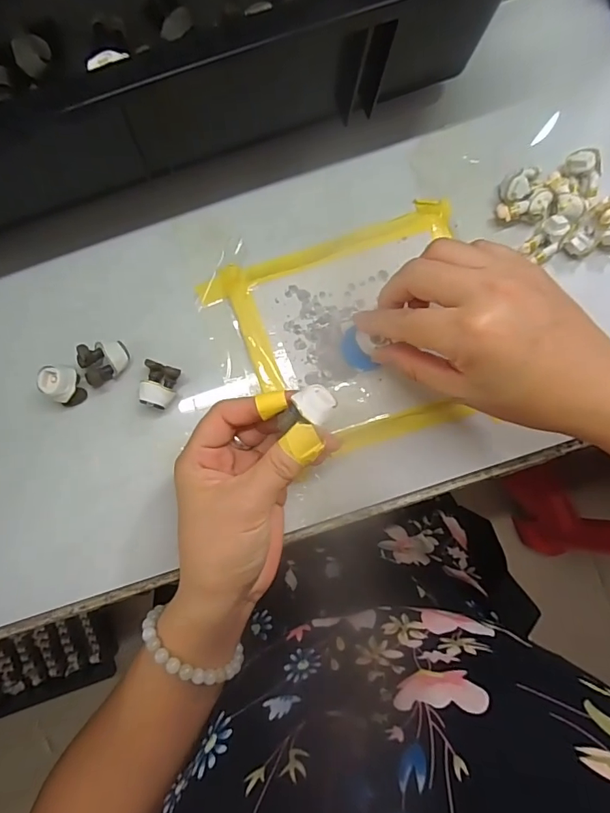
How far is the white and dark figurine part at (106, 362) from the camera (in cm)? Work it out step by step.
Edge pixels: (76, 361), (130, 361)
Actual span ≈ 3.4 cm
Span in the image = 130 - 76 = 54 px
Focal length ≈ 470 px
Distance from the camera = focal length · actual span / span in the image = 470 · 3.4 / 54 = 29.6 cm
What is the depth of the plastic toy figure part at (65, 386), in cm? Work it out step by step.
Edge pixels: (37, 389), (86, 389)
Actual span ≈ 3.0 cm
Span in the image = 86 - 37 = 49 px
Distance from the camera = focal length · actual span / span in the image = 470 · 3.0 / 49 = 28.8 cm
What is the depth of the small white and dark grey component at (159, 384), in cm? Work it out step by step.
Edge pixels: (162, 363), (152, 407)
Actual span ≈ 2.8 cm
Span in the image = √((162 - 152)² + (407 - 363)²) = 45 px
Distance from the camera = focal length · actual span / span in the image = 470 · 2.8 / 45 = 29.2 cm
